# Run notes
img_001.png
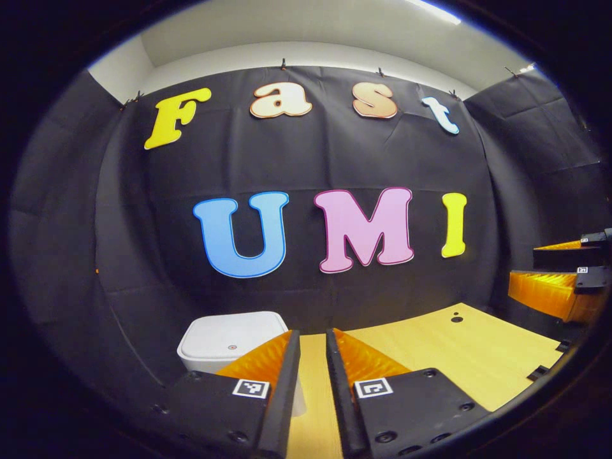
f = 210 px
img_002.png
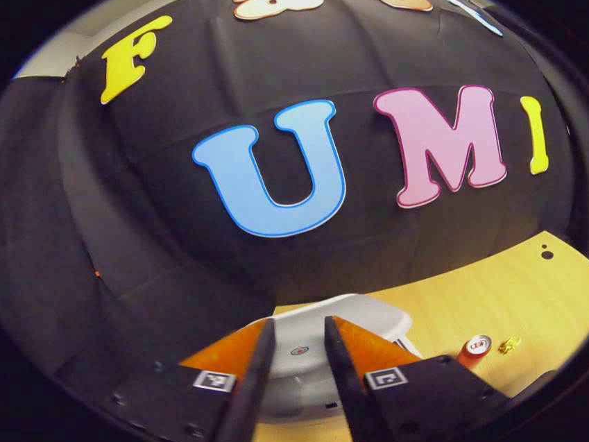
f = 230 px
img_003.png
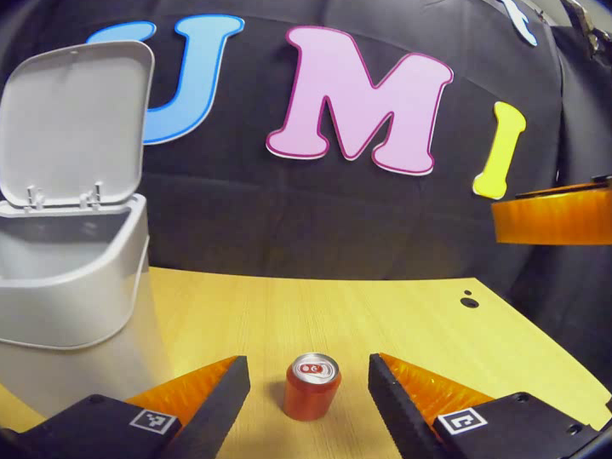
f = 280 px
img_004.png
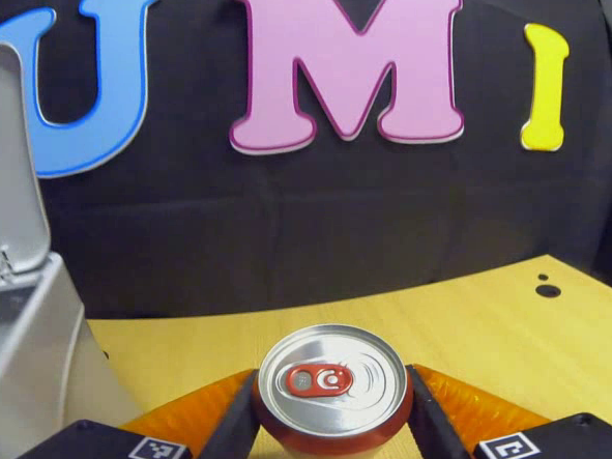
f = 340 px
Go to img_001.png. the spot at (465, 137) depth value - 683 mm
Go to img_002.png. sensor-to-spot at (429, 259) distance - 583 mm
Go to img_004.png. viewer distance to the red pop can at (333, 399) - 107 mm
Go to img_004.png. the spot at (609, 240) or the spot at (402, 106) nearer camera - the spot at (402, 106)
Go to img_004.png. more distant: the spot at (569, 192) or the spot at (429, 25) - the spot at (569, 192)
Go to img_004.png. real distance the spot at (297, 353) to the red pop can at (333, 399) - 26 mm
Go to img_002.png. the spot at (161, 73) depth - 377 mm
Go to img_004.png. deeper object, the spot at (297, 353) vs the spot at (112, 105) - the spot at (112, 105)
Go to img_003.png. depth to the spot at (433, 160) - 551 mm
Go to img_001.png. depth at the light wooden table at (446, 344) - 486 mm
